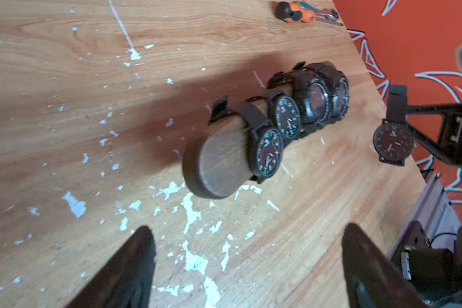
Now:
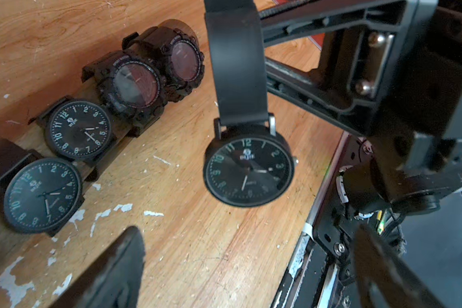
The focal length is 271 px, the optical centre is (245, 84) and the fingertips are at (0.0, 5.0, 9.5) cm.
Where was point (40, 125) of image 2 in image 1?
[267, 103]
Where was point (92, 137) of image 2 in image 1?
[290, 126]
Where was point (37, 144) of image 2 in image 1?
[267, 116]
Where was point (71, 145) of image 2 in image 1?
[281, 126]
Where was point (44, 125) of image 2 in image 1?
[271, 105]
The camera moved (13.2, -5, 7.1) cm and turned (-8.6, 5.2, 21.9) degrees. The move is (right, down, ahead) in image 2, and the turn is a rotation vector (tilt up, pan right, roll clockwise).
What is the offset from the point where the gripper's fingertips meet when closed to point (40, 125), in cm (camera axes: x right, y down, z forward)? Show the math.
Same point in image 1: (267, 103)
Lens distortion: small
With the camera's turn undone = (267, 103) rotated by (8.6, -5.2, -21.9) degrees = (241, 58)
Parallax in x = 241 - 40 = 201 px
Pixels from centre = 241 - 245 = -4 px
Depth = (focal length · move right - pixels from centre · move ahead) / parallax = (271 · 13.2 - (-4) · 7.1) / 201 = (3577.2 - (-28.4)) / 201 = 3605.6 / 201 = 17.9 cm
Right of the camera ≈ -13.6 cm
Down from the camera ≈ 2.5 cm
Offset = (right, down, depth) - fingertips = (-13.6, 2.5, 17.9) - (0.0, 5.0, 9.5) = (-13.6, -2.5, 8.4) cm
Between the fingers? no
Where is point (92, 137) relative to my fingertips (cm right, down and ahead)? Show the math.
Same point in image 1: (290, 126)
Lens distortion: small
With the camera's turn undone = (290, 126) rotated by (8.6, -5.2, -21.9) degrees = (270, 71)
Parallax in x = 270 - 92 = 178 px
Pixels from centre = 270 - 245 = 25 px
Depth = (focal length · move right - pixels from centre · move ahead) / parallax = (271 · 13.2 - 25 · 7.1) / 178 = (3577.2 - 177.5) / 178 = 3399.7 / 178 = 19.1 cm
Right of the camera ≈ -10.8 cm
Down from the camera ≈ 3.5 cm
Offset = (right, down, depth) - fingertips = (-10.8, 3.5, 19.1) - (0.0, 5.0, 9.5) = (-10.8, -1.5, 9.6) cm
Between the fingers? no
